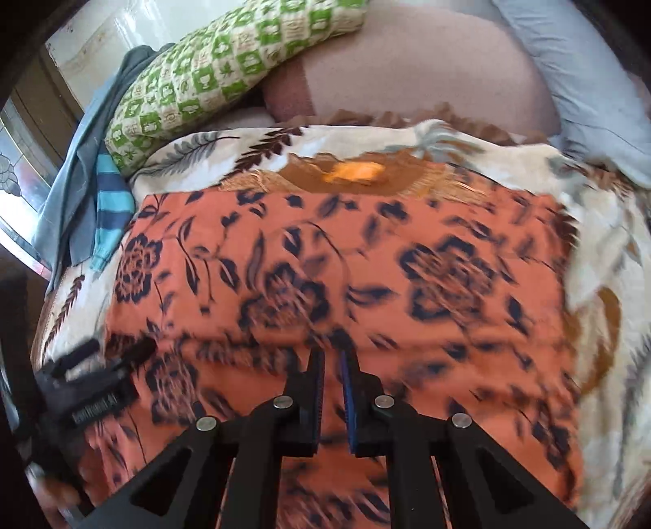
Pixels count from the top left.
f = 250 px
Q: Looking from the camera, how much further away is the spot at pixel (244, 110) than the spot at pixel (196, 363), in cm? Number only.
A: 20.9
Q: Judging from the image, how far is the spot at pixel (427, 255) from the spot at pixel (244, 110), in cm? Number only.
A: 45.9
Q: The spot at pixel (234, 295) is it farther from camera than the spot at pixel (167, 465)?
A: Yes
Q: Depth estimate for the spot at pixel (427, 255), please. Answer in cm. Number only.
A: 17.0
Q: At what distance from the camera does the spot at pixel (471, 395) appear, in cm? Number only.
A: 13.4
Q: please estimate depth for the spot at pixel (288, 149)
Answer in cm. Number only.
A: 29.0
